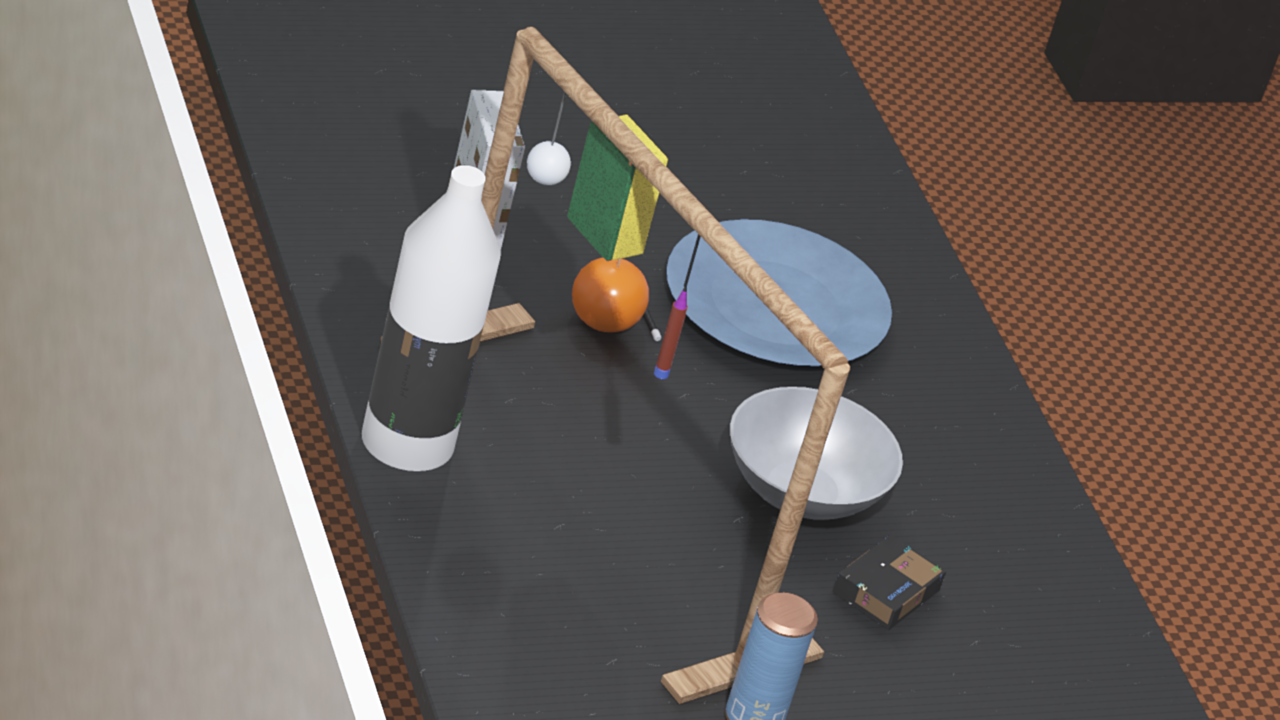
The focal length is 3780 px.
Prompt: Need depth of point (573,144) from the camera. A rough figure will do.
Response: 13ft

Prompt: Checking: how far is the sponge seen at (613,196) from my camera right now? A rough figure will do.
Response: 11ft

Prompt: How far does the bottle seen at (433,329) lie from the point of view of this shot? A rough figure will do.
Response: 11ft

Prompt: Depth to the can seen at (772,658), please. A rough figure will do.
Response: 11ft

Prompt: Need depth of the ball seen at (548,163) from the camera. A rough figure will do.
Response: 11ft

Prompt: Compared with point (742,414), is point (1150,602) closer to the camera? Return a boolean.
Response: false

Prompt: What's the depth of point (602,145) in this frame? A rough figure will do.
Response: 11ft

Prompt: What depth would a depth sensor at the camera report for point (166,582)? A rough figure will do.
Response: 10ft

